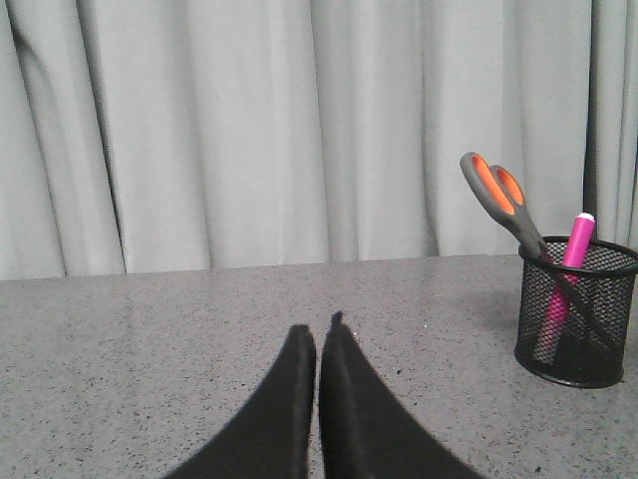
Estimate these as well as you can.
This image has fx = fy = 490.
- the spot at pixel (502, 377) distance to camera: 16 inches.
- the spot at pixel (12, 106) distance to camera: 22 inches.
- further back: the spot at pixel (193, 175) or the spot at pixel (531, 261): The spot at pixel (193, 175).
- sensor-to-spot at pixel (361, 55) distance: 24 inches.
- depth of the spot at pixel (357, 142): 25 inches.
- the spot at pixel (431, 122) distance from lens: 26 inches.
